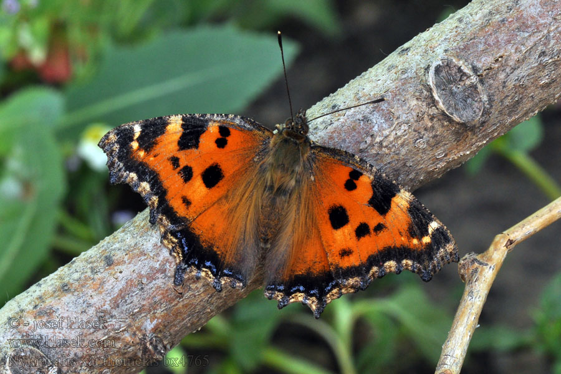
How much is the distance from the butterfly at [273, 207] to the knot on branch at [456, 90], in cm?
approximately 3.5 cm

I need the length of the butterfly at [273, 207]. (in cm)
approximately 5.6 cm

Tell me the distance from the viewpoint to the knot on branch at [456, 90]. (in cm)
approximately 11.6 cm

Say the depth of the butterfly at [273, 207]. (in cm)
approximately 13.5 cm

